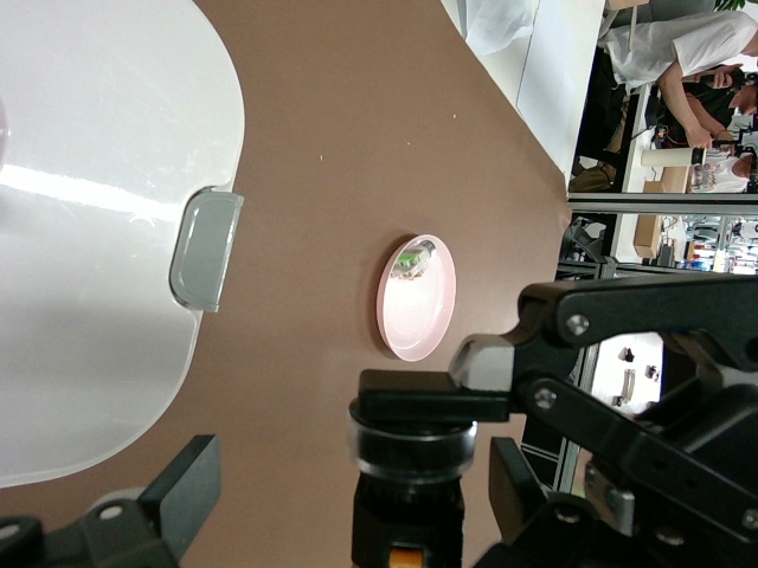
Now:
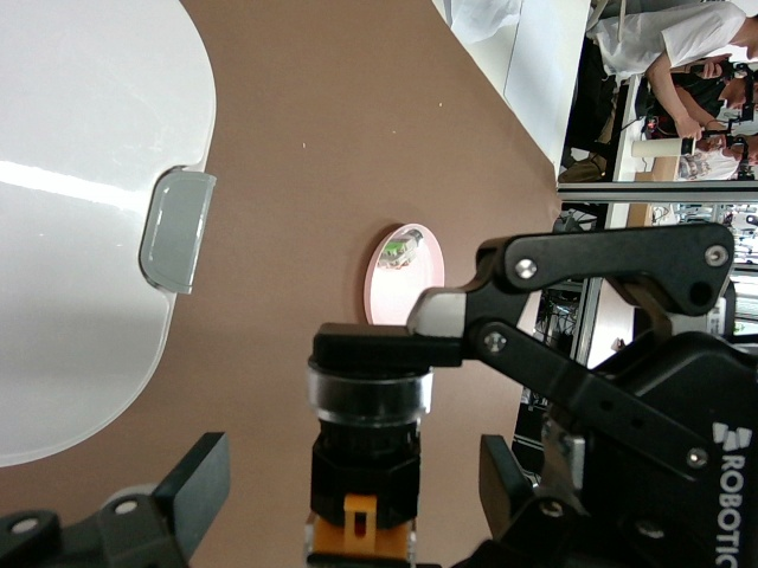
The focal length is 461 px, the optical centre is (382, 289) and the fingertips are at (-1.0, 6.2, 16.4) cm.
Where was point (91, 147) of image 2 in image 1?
[127, 169]
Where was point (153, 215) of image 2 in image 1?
[183, 237]
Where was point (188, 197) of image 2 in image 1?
[217, 217]
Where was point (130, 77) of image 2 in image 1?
[166, 102]
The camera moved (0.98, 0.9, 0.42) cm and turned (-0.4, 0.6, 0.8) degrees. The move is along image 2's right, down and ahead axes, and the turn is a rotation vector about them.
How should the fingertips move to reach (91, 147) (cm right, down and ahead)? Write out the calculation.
Match in image 1: (127, 169)
Lens distortion: small
Without the rotation = (127, 169) rotated by (0.4, -0.6, -0.8) degrees = (118, 168)
Shift in x = 118 - 91 = 27 px
Pixels from centre = 118 - 382 = -264 px
Depth = (focal length * move right - pixels from centre * move ahead) / shift = (461 * 0.98 - (-264) * 0.42) / 27 = (451.78 - (-110.88)) / 27 = 562.66 / 27 = 20.8 cm
Right of the camera ≈ -13.3 cm
Down from the camera ≈ -6.5 cm
Offset = (right, down, depth) - fingertips = (-13.3, -6.5, 20.8) - (-1.0, 6.2, 16.4) = (-12.3, -12.7, 4.4) cm
Between the fingers? no
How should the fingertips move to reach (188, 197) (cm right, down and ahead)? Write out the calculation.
Match in image 1: (217, 217)
Lens distortion: small
Without the rotation = (217, 217) rotated by (0.4, -0.6, -0.8) degrees = (210, 216)
Shift in x = 210 - 188 = 22 px
Pixels from centre = 210 - 382 = -172 px
Depth = (focal length * move right - pixels from centre * move ahead) / shift = (461 * 0.98 - (-172) * 0.42) / 22 = (451.78 - (-72.24)) / 22 = 524.02 / 22 = 23.8 cm
Right of the camera = (x - centre x) * depth / focal length = (188 - 382) * 23.8 / 461 = -10.0 cm
Down from the camera = (y - centre y) * depth / focal length = (197 - 289) * 23.8 / 461 = -4.7 cm
Offset = (right, down, depth) - fingertips = (-10.0, -4.7, 23.8) - (-1.0, 6.2, 16.4) = (-9.0, -10.9, 7.4) cm
Between the fingers? no
